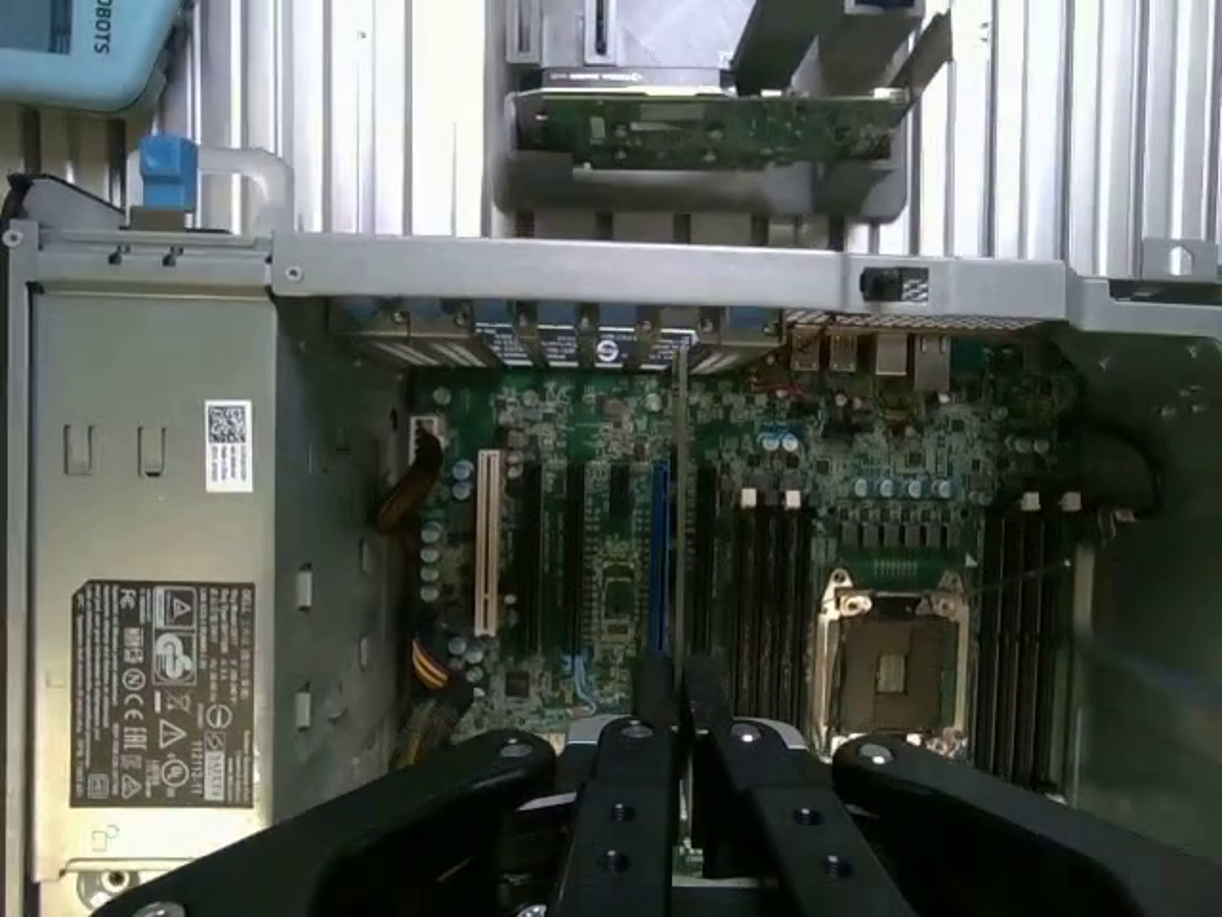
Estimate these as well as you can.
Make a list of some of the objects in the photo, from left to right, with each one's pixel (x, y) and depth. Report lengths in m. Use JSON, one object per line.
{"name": "light blue plastic device", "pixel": [98, 56], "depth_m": 0.326}
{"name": "blue plastic clip", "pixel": [168, 165], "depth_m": 0.208}
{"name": "green circuit board", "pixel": [623, 130], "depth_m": 0.320}
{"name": "green circuit board", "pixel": [764, 482], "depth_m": 0.361}

